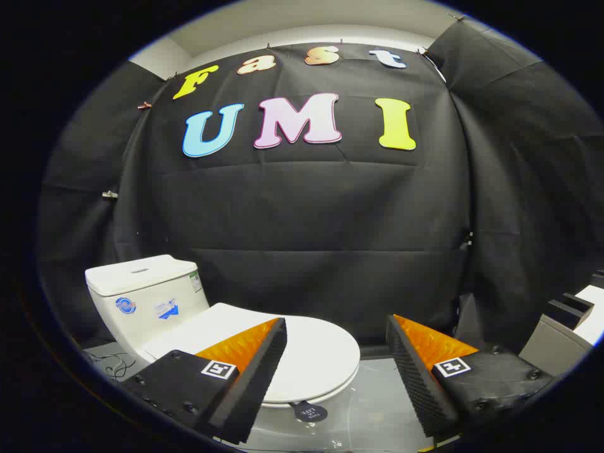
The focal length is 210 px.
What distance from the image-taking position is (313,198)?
2.508 ft

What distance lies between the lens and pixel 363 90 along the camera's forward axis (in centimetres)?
72.8

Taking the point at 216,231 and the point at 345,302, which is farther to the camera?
the point at 216,231

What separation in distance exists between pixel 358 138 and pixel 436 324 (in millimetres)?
1011

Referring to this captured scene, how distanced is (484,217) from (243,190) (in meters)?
0.981

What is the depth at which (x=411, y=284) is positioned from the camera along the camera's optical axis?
71.0 centimetres

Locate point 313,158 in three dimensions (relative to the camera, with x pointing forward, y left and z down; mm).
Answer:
(764, -35, -302)

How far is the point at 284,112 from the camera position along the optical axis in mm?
779

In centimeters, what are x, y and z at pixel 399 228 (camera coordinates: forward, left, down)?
(71.8, -36.8, 0.7)

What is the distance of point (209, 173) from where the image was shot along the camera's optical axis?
2.684ft

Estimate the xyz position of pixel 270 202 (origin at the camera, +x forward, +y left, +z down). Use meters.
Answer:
(0.785, 0.122, -0.104)

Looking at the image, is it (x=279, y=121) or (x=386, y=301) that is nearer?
(x=386, y=301)

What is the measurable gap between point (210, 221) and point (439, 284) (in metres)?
1.013

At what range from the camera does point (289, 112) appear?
775mm

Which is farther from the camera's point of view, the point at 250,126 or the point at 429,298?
the point at 250,126

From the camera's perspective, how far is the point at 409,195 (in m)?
0.712

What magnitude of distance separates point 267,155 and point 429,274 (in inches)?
34.07

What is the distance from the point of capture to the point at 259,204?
79.0cm

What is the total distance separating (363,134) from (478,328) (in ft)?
3.485

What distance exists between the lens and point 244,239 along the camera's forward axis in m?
0.796

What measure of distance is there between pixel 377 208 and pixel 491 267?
0.540 meters
